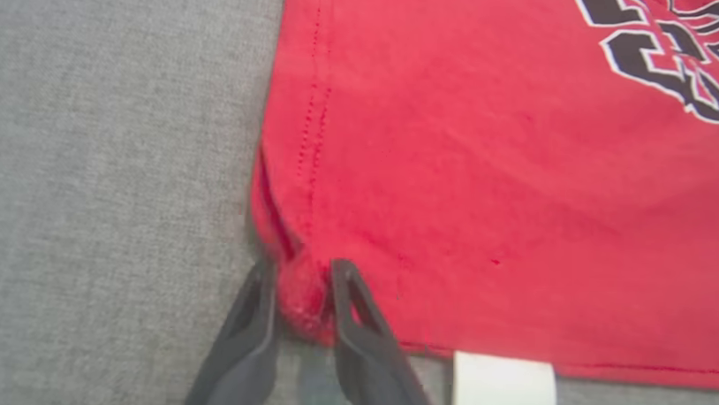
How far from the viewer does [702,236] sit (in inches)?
5.97

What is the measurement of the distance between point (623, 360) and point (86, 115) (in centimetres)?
15.9

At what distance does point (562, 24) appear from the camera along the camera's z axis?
206 mm

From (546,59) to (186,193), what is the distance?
0.152 meters

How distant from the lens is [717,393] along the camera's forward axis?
0.133m

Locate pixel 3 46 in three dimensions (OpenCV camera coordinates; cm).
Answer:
(-10.4, -4.6, 11.5)

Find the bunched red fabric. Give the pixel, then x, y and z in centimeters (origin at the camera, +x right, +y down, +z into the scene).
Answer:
(304, 301), at (-1.3, 2.2, 9.5)

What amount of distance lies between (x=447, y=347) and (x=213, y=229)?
0.064 metres

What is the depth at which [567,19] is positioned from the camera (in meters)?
0.209

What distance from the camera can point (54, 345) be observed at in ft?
0.274

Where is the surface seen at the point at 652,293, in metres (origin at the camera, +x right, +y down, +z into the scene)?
(0.084, 0.026, 0.133)

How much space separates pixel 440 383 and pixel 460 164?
6.4 centimetres

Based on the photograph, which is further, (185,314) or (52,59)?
(52,59)

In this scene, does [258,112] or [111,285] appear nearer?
[111,285]

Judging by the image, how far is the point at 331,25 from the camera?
6.04 inches

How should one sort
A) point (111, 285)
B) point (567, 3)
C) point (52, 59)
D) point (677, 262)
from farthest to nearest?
point (567, 3)
point (677, 262)
point (52, 59)
point (111, 285)

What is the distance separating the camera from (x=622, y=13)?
221mm

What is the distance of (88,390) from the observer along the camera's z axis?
0.082 m
